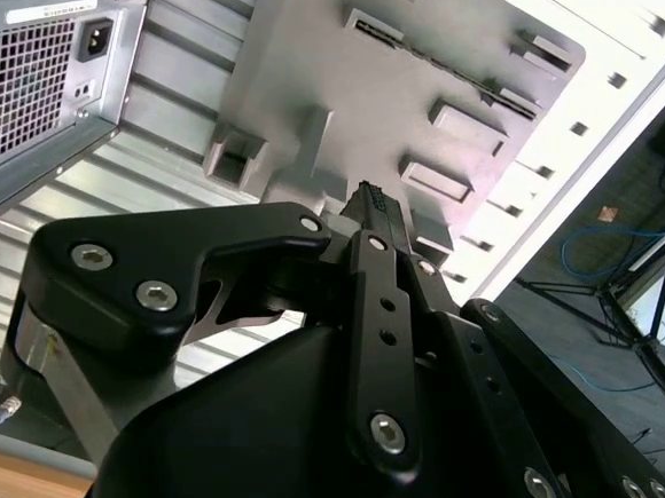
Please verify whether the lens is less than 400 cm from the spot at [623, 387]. Yes
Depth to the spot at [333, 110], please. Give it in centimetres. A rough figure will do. Approximately 33 cm
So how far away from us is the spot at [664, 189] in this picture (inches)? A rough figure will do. Approximately 47 in
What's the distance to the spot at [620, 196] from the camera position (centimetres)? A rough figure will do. Approximately 122 cm
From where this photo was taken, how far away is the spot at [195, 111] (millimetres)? Approximately 345 mm
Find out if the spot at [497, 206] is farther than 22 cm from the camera Yes
